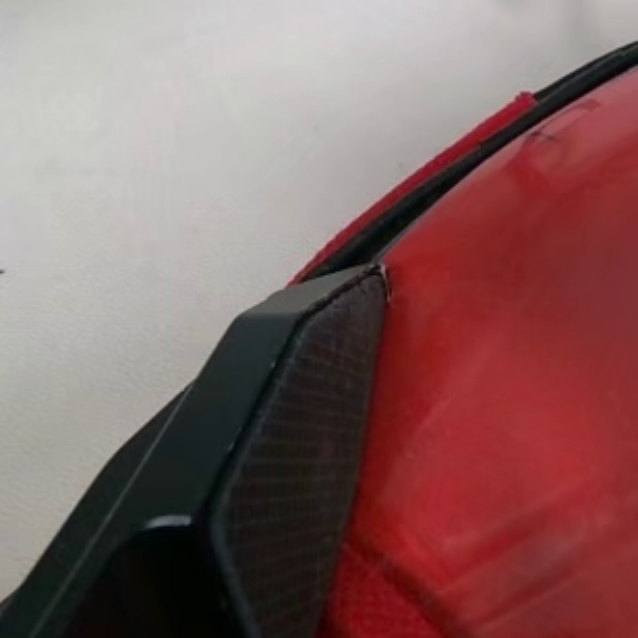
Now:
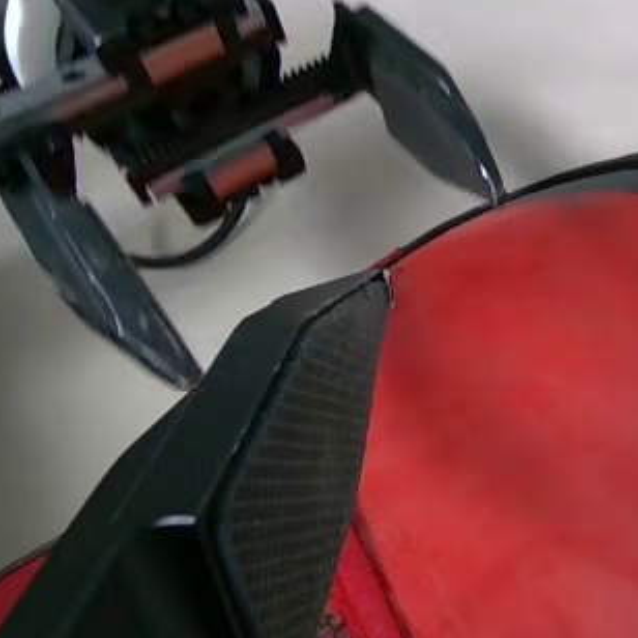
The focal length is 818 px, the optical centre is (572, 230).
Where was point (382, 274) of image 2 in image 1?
on the gripper
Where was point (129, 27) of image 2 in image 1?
out of view
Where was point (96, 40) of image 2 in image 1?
out of view
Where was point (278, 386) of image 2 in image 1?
on the gripper
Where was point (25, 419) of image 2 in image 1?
out of view
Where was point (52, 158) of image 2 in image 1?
out of view
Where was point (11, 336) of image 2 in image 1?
out of view
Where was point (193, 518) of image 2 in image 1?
on the gripper
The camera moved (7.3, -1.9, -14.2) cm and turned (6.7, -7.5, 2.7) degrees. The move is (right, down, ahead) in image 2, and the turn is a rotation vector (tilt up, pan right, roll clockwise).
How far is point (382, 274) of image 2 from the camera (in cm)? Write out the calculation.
Match in image 1: it moves with the camera, so can't triangulate
Estimated depth ≈ 10.3 cm
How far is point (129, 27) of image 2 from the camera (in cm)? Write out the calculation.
Match in image 1: out of view, so can't triangulate
Estimated depth ≈ 18.7 cm
